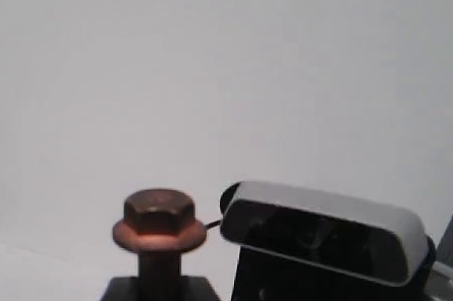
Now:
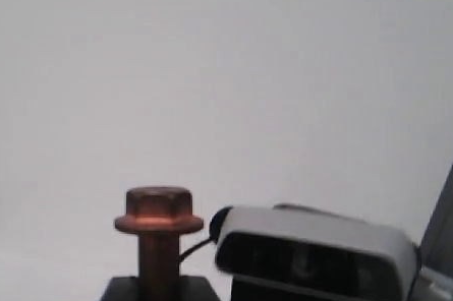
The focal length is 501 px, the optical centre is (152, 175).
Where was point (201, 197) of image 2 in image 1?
[206, 202]
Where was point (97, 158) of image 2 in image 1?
[105, 156]
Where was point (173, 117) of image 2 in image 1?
[184, 120]
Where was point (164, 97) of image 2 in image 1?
[176, 99]
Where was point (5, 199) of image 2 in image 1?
[10, 192]
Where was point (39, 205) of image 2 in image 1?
[43, 200]
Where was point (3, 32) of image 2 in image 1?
[22, 25]
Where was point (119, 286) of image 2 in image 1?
on the gripper
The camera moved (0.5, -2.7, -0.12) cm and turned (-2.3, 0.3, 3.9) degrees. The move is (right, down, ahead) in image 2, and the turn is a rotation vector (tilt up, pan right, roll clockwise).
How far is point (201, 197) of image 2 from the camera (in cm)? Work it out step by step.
In image 1: (206, 202)
Lens distortion: small
Corrected for the turn = (206, 202) rotated by (2.3, -0.3, -3.9) degrees = (204, 178)
Disparity in y = 178 - 197 = -19 px
Pixels from centre = 178 - 175 = 3 px
Depth = (focal length · move down - pixels from centre · move ahead) / disparity = (501 · (-2.7) - 3 · (-0.12)) / (-19) = (-1352.7 - (-0.36)) / (-19) = -1352.34 / (-19) = 71.2 cm
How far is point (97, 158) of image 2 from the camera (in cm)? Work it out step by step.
In image 1: (105, 156)
Lens distortion: small
Corrected for the turn = (105, 156) rotated by (2.3, -0.3, -3.9) degrees = (100, 139)
Disparity in y = 139 - 158 = -19 px
Pixels from centre = 139 - 175 = -36 px
Depth = (focal length · move down - pixels from centre · move ahead) / disparity = (501 · (-2.7) - (-36) · (-0.12)) / (-19) = (-1352.7 - 4.32) / (-19) = -1357.02 / (-19) = 71.4 cm
